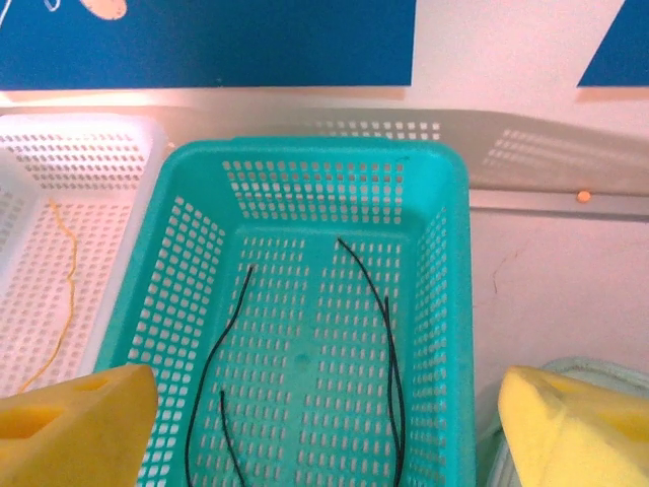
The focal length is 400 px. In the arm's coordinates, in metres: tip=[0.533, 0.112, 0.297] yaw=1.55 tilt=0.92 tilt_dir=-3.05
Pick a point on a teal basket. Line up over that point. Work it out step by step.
Teal basket: at (267, 203)
Going straight down, the gripper lands at: (370, 421)
Error right in the picture ≈ -0.095 m
Error up in the picture ≈ 0.201 m
Picture right, in the arm's axes = (cos(yaw), sin(yaw)) = (cos(1.55), sin(1.55)) = (0.021, 1.000)
Picture up, in the arm's axes = (-sin(yaw), cos(yaw)) = (-1.000, 0.021)
Move = error right × picture right + error up × picture up = -0.095 × (0.021, 1.000) + 0.201 × (-1.000, 0.021) = (-0.203, -0.091) m
New position = tip + move = (0.533, 0.112) + (-0.203, -0.091) = (0.330, 0.021) m
Length of the move = √((-0.203)² + (-0.091)²) = 0.222 m
Lined up to begin with (within 0.02 m)? 0.222 ≥ 0.02, so no
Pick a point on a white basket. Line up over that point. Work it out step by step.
White basket: at (95, 162)
Going straight down, the gripper lands at: (370, 421)
Error right in the picture ≈ -0.290 m
Error up in the picture ≈ 0.256 m
Picture right, in the arm's axes = (cos(yaw), sin(yaw)) = (cos(1.55), sin(1.55)) = (0.021, 1.000)
Picture up, in the arm's axes = (-sin(yaw), cos(yaw)) = (-1.000, 0.021)
Move = error right × picture right + error up × picture up = -0.290 × (0.021, 1.000) + 0.256 × (-1.000, 0.021) = (-0.262, -0.285) m
New position = tip + move = (0.533, 0.112) + (-0.262, -0.285) = (0.271, -0.173) m
Length of the move = √((-0.262)² + (-0.285)²) = 0.387 m
Lined up to begin with (within 0.02 m)? 0.387 ≥ 0.02, so no
